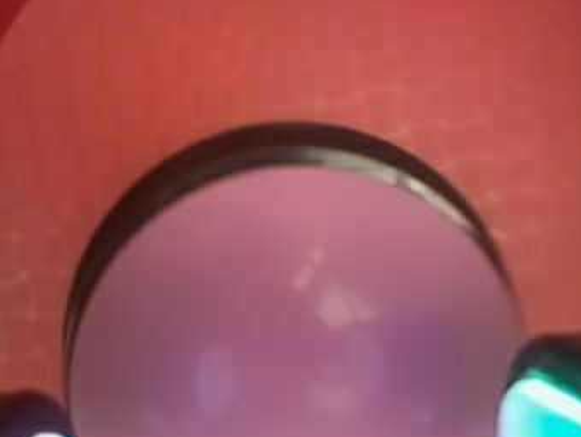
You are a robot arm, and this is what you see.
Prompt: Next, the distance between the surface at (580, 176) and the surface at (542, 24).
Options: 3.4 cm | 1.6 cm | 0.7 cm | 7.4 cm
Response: 3.4 cm

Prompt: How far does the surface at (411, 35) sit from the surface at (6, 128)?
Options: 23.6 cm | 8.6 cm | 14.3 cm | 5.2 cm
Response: 8.6 cm

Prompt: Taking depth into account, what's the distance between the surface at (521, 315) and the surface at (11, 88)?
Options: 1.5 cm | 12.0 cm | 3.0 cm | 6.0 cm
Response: 12.0 cm

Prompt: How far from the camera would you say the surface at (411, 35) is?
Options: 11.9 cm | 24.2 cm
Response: 11.9 cm

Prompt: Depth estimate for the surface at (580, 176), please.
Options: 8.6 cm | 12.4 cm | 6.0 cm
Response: 12.4 cm

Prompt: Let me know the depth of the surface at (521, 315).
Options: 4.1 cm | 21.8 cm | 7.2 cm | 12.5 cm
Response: 12.5 cm

